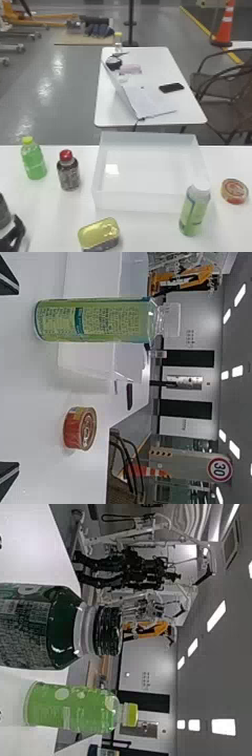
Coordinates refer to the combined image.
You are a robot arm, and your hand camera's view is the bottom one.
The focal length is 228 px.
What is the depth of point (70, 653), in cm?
17.0
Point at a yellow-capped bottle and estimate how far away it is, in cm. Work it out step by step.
Position in the image: (70, 708)
Opposite edges: (25, 703), (136, 715)
Apparent span = √((136 − 25)² + (715 − 703)²) = 112 px
Physical span ≈ 14.8 cm
Depth = focal length × physical span ÷ apparent span = 228 × 14.8 ÷ 112 = 30.1 cm
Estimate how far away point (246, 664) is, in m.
3.462
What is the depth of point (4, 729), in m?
0.260
